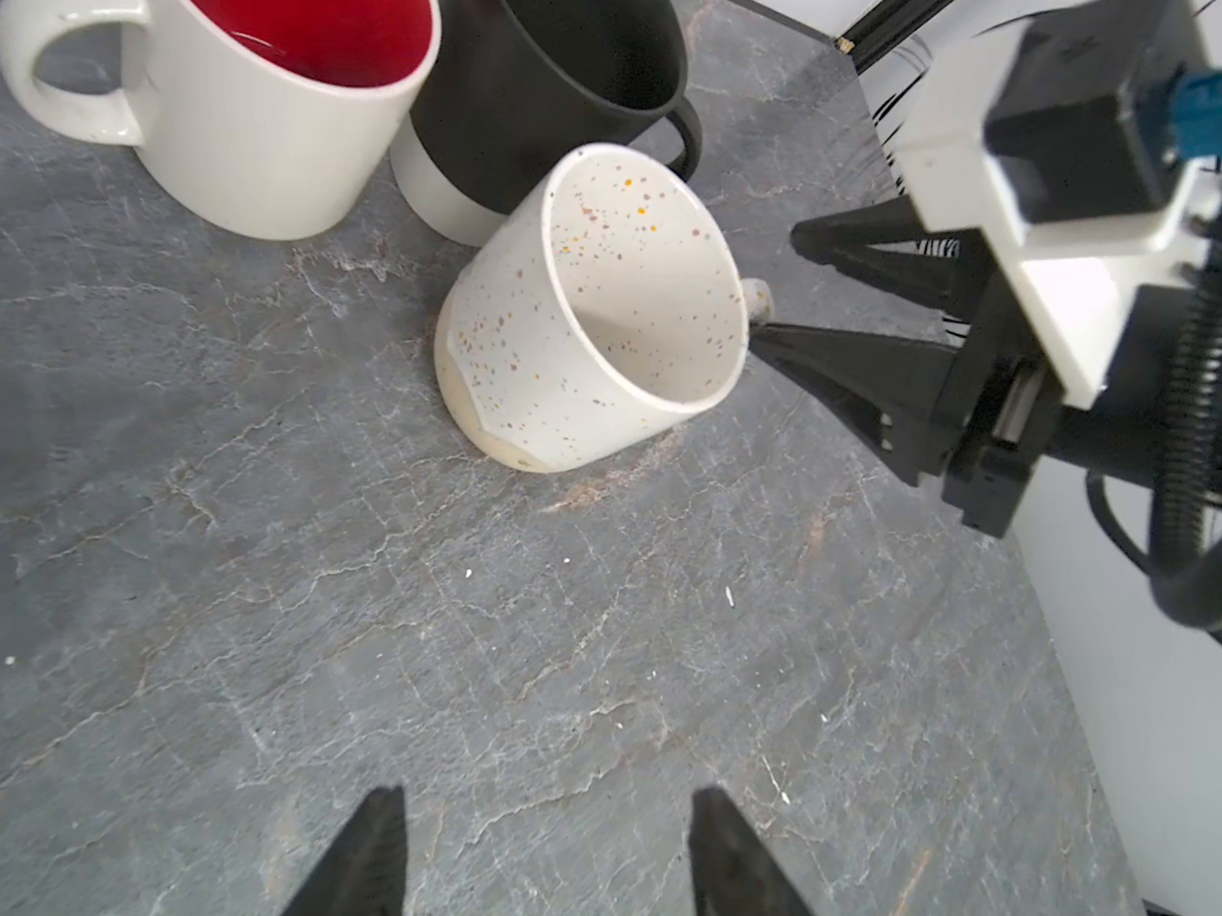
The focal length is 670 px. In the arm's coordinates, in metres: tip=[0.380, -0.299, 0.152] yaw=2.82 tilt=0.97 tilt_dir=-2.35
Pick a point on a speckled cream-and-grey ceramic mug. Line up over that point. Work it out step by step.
Speckled cream-and-grey ceramic mug: pixel (591, 285)
Spot straight below the gripper: (288, 766)
Error right in the picture ≈ 0.090 m
Error up in the picture ≈ 0.169 m
Picture right, in the arm's axes = (cos(yaw), sin(yaw)) = (cos(2.82), sin(2.82)) = (-0.949, 0.316)
Picture up, in the arm's axes = (-sin(yaw), cos(yaw)) = (-0.316, -0.949)
Move = error right · picture right + error up · picture up = 0.090 · (-0.949, 0.316) + 0.169 · (-0.316, -0.949) = (-0.139, -0.132) m
New position = tip + move = (0.380, -0.299) + (-0.139, -0.132) = (0.241, -0.431) m
Distance to move = √((-0.139)² + (-0.132)²) = 0.192 m
Already lined up (within 0.02 m)? 0.192 ≥ 0.02, so no
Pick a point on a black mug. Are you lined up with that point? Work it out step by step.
Black mug: pixel (498, 103)
Spot straight below the gripper: (288, 766)
Error right in the picture ≈ 0.024 m
Error up in the picture ≈ 0.194 m
Picture right, in the arm's axes = (cos(yaw), sin(yaw)) = (cos(2.82), sin(2.82)) = (-0.949, 0.316)
Picture up, in the arm's axes = (-sin(yaw), cos(yaw)) = (-0.316, -0.949)
Move = error right · picture right + error up · picture up = 0.024 · (-0.949, 0.316) + 0.194 · (-0.316, -0.949) = (-0.084, -0.177) m
New position = tip + move = (0.380, -0.299) + (-0.084, -0.177) = (0.296, -0.476) m
Distance to move = √((-0.084)² + (-0.177)²) = 0.196 m
Lined up (within 0.02 m)? 0.196 ≥ 0.02, so no
